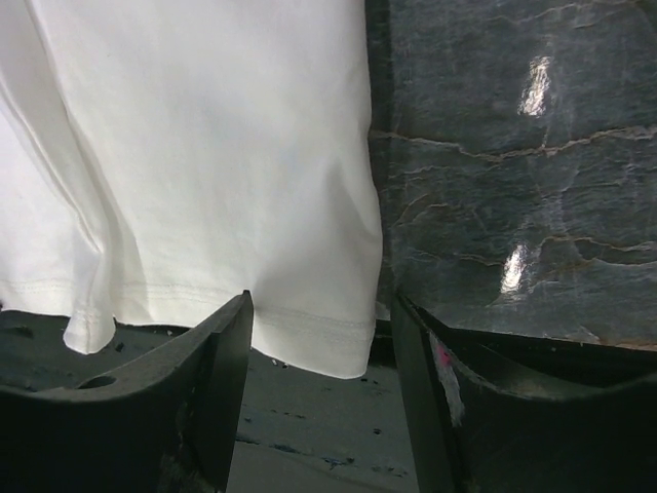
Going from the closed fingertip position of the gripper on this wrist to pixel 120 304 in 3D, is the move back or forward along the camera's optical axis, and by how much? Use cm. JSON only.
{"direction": "forward", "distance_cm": 3.0}

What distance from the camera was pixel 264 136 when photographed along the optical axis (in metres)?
0.133

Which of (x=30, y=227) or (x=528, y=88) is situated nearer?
(x=528, y=88)

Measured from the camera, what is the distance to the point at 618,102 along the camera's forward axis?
106mm

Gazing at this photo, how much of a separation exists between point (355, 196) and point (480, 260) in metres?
0.048

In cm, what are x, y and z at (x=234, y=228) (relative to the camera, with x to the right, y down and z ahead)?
(-3.5, -0.7, 15.3)

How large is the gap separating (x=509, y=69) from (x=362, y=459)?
176mm

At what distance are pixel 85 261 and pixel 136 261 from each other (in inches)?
0.76

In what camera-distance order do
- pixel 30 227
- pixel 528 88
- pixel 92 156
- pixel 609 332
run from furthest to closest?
pixel 30 227 > pixel 92 156 > pixel 609 332 > pixel 528 88

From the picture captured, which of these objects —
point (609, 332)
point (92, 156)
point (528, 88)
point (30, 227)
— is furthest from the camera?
point (30, 227)

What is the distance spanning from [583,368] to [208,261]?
146mm

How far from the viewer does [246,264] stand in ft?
0.514

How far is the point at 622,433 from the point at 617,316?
4.43 inches

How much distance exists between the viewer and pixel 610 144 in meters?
0.111

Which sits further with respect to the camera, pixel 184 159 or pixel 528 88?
pixel 184 159

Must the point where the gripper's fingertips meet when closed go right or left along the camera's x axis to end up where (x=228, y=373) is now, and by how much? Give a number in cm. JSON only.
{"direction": "left", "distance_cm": 2.5}

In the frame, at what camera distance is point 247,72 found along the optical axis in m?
0.125

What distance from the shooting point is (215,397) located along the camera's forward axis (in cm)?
9.7

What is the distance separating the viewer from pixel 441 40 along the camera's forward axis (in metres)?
0.112

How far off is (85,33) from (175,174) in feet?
0.180

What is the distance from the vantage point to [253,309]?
0.501 ft

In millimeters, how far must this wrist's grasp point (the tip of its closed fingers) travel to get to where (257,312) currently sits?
29

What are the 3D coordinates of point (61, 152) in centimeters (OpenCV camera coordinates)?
(-9.8, -3.5, 14.7)

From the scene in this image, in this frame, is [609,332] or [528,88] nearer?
[528,88]

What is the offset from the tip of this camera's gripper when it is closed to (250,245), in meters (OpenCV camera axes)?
(-0.027, -0.021, 0.004)

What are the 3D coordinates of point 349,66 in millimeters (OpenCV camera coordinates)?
(7, -52, 114)

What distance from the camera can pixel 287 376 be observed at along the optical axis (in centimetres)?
18.7
